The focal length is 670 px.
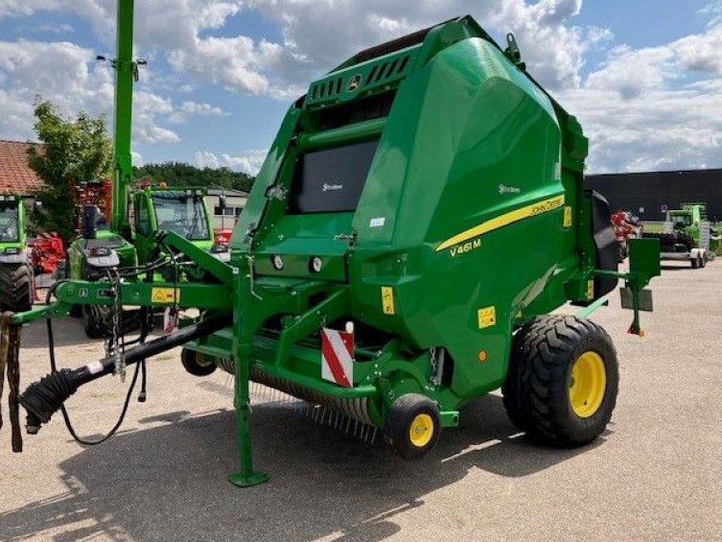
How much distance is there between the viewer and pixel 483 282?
13.0ft

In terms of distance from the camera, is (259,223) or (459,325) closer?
(459,325)

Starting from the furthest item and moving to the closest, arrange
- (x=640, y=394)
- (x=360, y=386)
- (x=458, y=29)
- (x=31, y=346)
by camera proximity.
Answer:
1. (x=31, y=346)
2. (x=640, y=394)
3. (x=458, y=29)
4. (x=360, y=386)

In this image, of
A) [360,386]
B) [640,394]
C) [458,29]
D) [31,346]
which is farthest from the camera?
[31,346]

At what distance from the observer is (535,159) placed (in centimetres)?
432

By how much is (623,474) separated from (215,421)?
289 centimetres

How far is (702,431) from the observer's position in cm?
478

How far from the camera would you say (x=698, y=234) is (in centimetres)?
2208

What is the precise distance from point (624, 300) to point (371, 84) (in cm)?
286

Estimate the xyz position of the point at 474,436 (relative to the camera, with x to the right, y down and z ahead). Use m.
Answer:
(0.79, 1.16, 4.68)

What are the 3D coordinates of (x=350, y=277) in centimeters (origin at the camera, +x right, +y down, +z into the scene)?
(-6, 4, 385)

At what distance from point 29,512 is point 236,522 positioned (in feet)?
3.75

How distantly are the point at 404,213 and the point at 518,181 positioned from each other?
939 mm

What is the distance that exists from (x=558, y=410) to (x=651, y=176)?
42.8 m

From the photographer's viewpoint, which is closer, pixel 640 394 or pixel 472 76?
pixel 472 76

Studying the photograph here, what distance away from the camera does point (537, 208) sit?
4.30 m

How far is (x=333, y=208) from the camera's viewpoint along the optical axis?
14.6 ft

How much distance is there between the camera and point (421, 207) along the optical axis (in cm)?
366

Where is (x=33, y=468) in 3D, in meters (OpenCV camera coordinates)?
(-2.04, 1.23, 4.13)

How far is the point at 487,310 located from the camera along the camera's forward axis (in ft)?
13.1

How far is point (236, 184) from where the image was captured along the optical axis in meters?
54.6

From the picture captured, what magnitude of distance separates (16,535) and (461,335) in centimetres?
252

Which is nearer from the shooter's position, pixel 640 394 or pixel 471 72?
pixel 471 72
